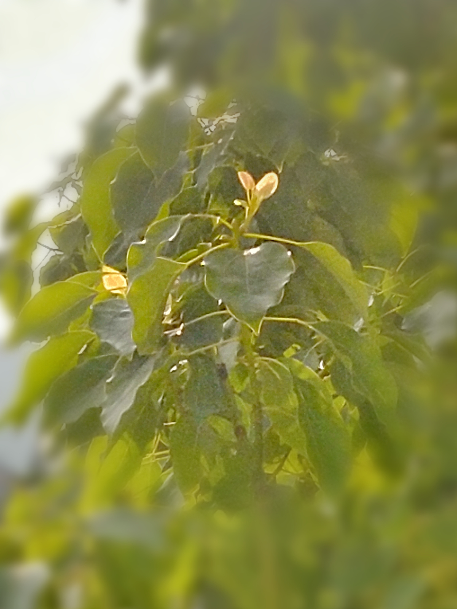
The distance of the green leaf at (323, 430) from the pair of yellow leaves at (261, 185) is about 24.8 cm.
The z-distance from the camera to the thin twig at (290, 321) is 102.1 cm.
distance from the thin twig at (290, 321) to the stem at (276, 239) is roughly 7.9 cm
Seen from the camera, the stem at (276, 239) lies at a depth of 102.2 cm.
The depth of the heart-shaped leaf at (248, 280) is 92.6 cm.
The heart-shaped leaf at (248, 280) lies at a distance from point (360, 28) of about 25.7 cm.
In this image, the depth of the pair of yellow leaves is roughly 104.1 cm.
